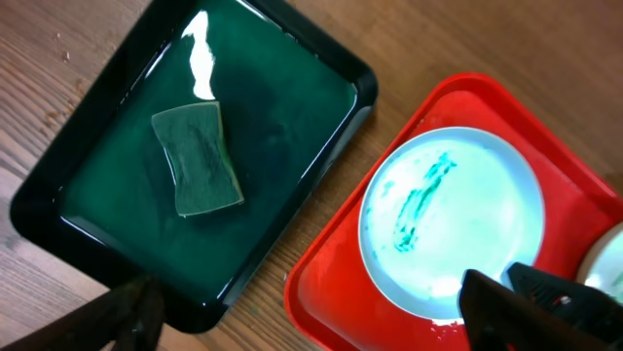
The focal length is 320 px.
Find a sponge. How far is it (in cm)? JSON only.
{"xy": [189, 125], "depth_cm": 25.7}
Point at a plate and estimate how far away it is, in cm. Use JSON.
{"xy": [453, 215], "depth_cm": 31.5}
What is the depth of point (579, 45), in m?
0.320
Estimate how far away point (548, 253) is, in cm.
32.8
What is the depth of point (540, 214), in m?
0.303
